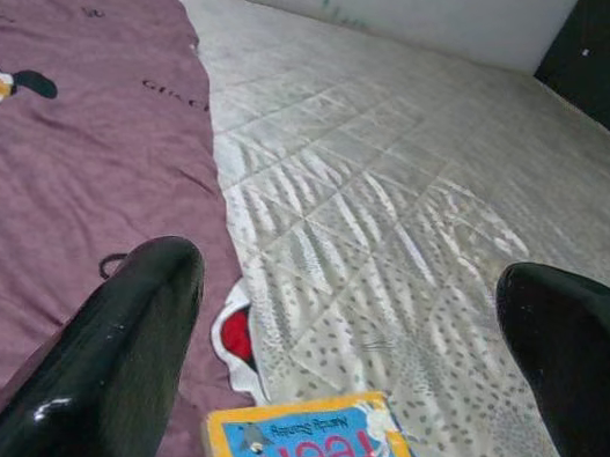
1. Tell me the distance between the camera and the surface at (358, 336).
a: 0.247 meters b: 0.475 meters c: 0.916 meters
b
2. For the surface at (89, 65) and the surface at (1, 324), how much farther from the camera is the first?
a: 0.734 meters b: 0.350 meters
b
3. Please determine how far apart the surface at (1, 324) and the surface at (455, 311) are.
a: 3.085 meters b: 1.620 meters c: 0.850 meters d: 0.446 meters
d
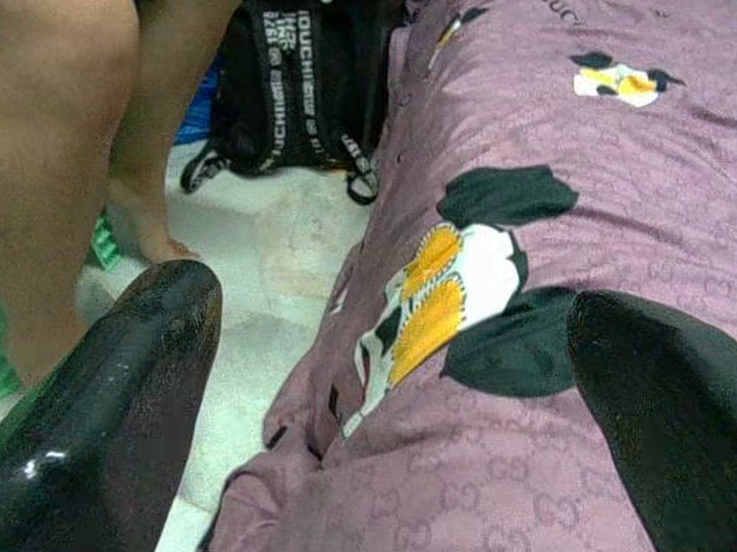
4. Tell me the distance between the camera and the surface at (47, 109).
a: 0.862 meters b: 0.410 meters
b
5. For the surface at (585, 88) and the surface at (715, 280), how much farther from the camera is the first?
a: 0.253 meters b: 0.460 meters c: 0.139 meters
a
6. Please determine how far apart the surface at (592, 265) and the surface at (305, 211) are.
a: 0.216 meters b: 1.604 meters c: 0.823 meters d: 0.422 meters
c
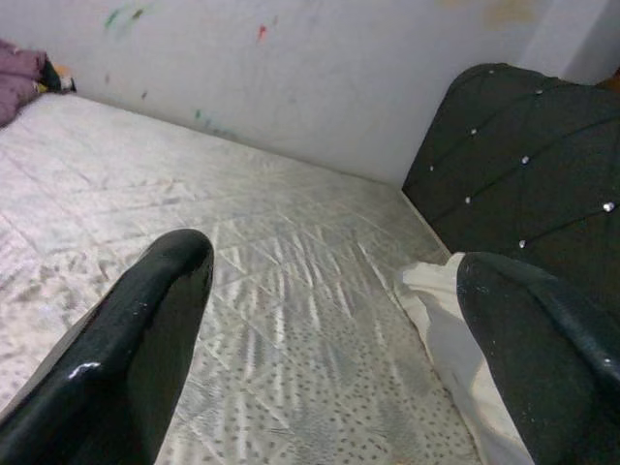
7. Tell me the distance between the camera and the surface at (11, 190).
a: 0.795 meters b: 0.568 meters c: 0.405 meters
a
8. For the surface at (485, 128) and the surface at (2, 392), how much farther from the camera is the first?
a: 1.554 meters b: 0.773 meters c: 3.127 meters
b
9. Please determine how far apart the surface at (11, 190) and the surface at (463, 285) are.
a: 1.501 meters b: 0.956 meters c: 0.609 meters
b
